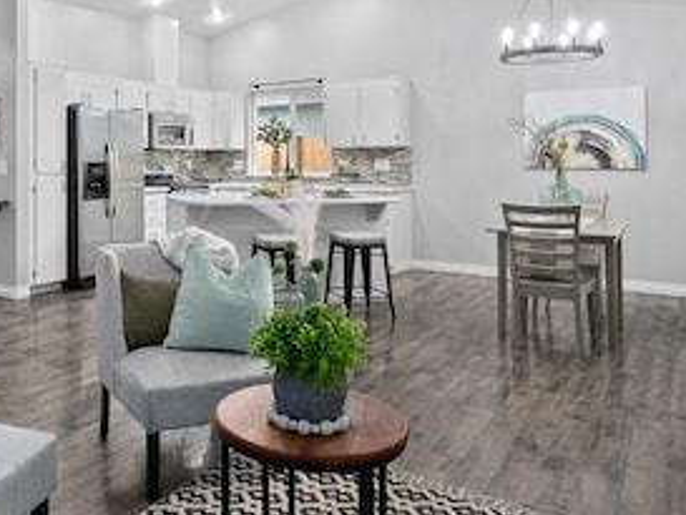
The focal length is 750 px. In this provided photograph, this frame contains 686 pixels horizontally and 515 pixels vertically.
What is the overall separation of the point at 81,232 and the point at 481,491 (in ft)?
14.8

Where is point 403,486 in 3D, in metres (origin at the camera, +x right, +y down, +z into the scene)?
(0.19, 0.84, 3.07)

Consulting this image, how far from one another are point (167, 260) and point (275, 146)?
379 cm

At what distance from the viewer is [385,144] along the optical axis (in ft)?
27.0

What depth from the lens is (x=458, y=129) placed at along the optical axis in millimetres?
8105

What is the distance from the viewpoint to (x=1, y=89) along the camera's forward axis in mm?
5868

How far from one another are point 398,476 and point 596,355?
2.46 m

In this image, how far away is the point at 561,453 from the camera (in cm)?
356

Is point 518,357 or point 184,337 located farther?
point 518,357

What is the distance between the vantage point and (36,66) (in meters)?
5.94

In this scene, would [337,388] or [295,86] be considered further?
[295,86]

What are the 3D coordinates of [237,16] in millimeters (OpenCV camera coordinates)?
(-1243, -2871, 8596)

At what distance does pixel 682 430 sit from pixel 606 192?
3995 millimetres

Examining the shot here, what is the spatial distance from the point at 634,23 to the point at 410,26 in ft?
6.80

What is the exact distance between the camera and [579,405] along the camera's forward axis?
4.20 meters

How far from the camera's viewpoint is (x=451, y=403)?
409 cm

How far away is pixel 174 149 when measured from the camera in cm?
820

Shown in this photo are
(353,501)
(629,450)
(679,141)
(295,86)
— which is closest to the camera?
(353,501)

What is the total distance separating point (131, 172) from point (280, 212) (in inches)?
96.3

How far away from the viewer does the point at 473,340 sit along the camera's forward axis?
542 centimetres

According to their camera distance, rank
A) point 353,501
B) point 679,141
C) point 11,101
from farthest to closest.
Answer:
point 679,141 → point 11,101 → point 353,501

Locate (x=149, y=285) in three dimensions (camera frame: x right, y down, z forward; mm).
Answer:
(-825, 119, 3127)

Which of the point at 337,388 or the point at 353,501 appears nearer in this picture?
the point at 337,388
